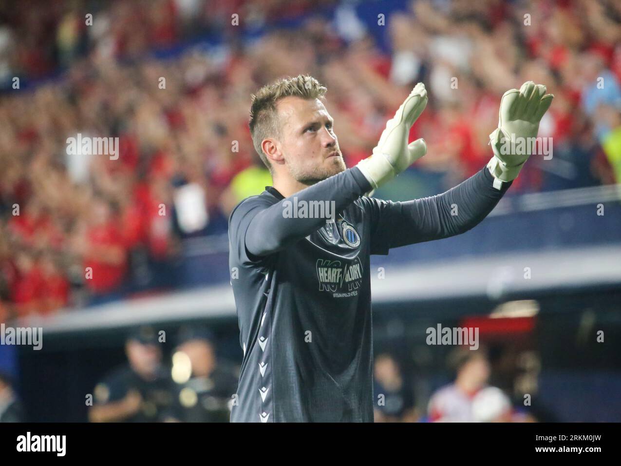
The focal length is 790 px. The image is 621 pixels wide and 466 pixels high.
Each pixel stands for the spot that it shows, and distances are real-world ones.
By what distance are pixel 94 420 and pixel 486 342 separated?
115 inches

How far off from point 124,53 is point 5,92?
1905mm

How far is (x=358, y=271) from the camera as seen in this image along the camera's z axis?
2592mm

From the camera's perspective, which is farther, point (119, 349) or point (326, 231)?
point (119, 349)

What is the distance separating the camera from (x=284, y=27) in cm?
773

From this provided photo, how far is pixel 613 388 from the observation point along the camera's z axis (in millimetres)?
5145

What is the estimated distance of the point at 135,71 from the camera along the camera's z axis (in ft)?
28.5

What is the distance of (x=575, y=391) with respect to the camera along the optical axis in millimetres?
5328

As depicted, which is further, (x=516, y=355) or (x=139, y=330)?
(x=139, y=330)

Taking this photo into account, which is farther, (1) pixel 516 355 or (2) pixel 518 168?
(1) pixel 516 355

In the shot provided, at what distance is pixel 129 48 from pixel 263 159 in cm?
669

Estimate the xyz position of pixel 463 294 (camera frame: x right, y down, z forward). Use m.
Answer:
(1.09, 0.43, 5.59)

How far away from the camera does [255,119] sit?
2.75 meters

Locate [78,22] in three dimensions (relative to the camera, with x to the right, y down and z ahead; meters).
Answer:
(-2.77, -2.50, 9.38)

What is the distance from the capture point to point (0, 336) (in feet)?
23.4

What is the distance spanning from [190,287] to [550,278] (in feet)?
10.2

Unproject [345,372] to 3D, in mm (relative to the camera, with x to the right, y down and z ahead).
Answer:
(111, 441, 2490)

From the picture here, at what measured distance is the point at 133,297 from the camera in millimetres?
7215

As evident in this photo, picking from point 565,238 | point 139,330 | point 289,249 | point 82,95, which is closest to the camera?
point 289,249

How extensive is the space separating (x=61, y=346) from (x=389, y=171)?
572 cm

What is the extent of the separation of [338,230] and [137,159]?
564 cm

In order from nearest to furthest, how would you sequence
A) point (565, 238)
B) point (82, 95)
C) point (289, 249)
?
1. point (289, 249)
2. point (565, 238)
3. point (82, 95)
